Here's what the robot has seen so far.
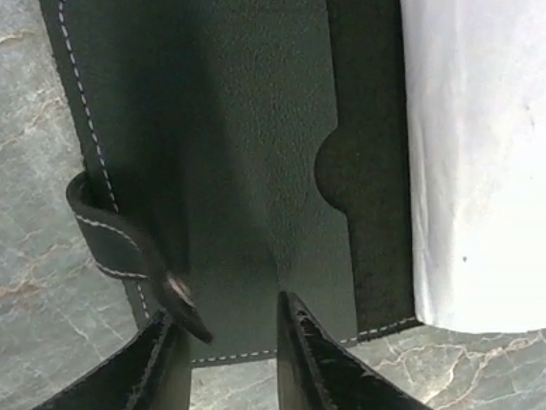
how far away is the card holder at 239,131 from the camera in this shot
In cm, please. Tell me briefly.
Roughly 14.3 centimetres from the viewpoint.
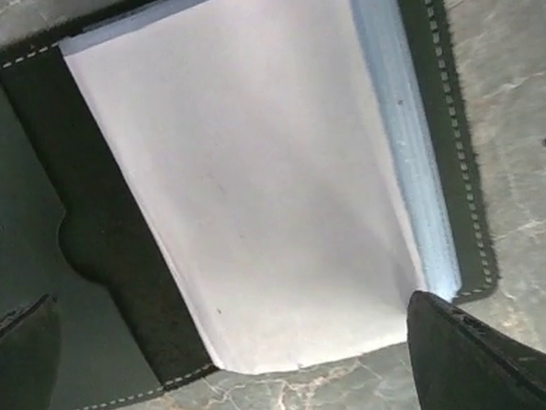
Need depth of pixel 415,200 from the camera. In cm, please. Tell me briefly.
The depth is 14.5 centimetres.
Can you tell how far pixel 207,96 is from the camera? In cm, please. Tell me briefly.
That's 13.1 centimetres.
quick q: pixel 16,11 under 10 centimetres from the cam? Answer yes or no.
no
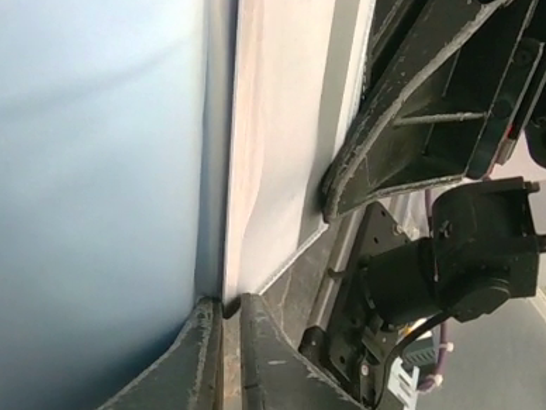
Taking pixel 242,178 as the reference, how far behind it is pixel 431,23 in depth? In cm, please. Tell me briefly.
It's 5.7 centimetres farther away.
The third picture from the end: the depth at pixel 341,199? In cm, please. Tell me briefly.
Roughly 15.2 centimetres from the viewpoint.
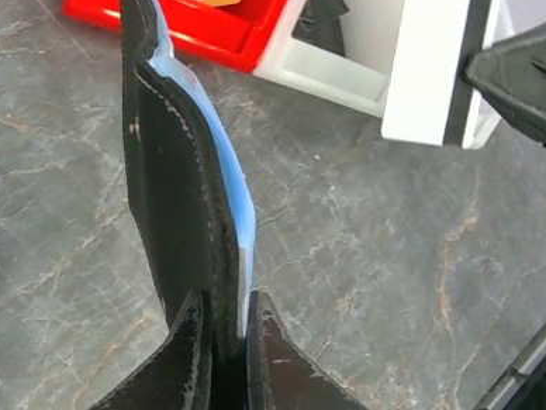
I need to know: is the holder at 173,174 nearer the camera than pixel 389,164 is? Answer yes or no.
yes
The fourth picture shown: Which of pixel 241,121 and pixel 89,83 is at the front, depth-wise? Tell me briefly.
That's pixel 89,83.
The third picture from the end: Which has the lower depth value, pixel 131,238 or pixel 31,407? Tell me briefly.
Looks like pixel 31,407.
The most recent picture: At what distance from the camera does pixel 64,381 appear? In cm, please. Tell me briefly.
The depth is 26.9 centimetres.
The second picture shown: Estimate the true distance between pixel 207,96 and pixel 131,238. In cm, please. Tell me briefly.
Roughly 4.8 centimetres in a straight line.
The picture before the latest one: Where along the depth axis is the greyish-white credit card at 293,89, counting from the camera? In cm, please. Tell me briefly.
Maybe 13.1 centimetres.
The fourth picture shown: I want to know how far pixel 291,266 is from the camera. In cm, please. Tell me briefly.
38.2 centimetres from the camera.
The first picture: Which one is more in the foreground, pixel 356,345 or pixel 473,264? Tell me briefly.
That's pixel 473,264.
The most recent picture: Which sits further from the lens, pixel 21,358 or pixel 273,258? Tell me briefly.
Pixel 273,258 is further.
